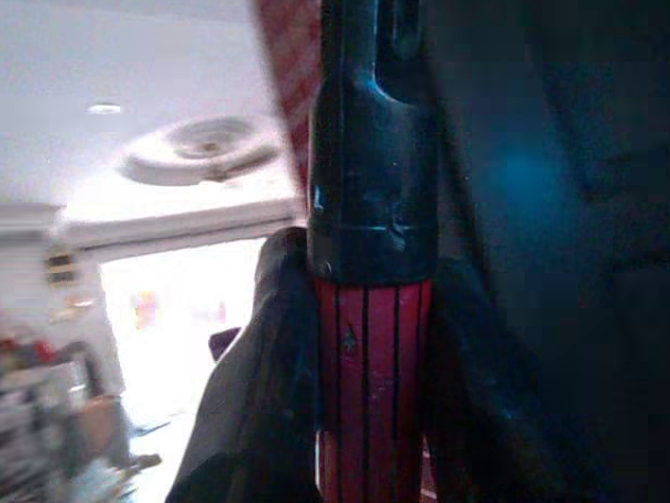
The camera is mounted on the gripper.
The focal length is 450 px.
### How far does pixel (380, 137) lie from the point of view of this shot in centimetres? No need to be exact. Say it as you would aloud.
seven centimetres

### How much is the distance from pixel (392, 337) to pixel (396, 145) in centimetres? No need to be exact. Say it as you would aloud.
three centimetres

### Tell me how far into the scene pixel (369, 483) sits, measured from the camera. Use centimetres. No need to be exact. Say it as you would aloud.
eight centimetres

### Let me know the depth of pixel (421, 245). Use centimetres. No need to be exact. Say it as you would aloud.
seven centimetres

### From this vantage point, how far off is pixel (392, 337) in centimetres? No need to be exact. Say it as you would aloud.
seven centimetres

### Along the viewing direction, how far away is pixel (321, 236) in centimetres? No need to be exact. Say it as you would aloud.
seven centimetres

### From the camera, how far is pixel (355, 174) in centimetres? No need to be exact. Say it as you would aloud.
seven centimetres

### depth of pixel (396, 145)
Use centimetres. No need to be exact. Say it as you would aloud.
seven centimetres

